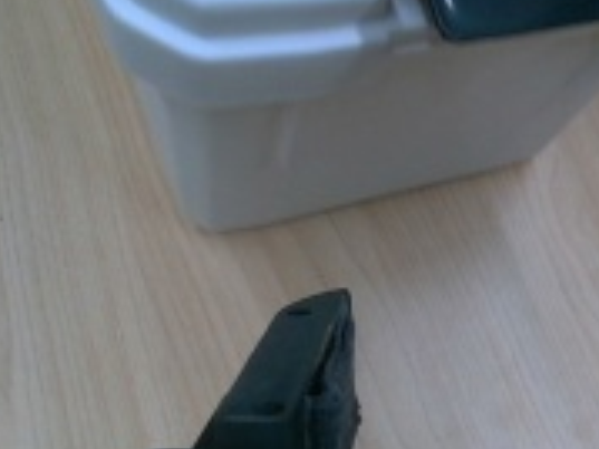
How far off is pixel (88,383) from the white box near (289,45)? 15.0 centimeters
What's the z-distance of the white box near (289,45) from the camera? 16.7 centimeters
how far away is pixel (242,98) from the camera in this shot 17.8 centimeters
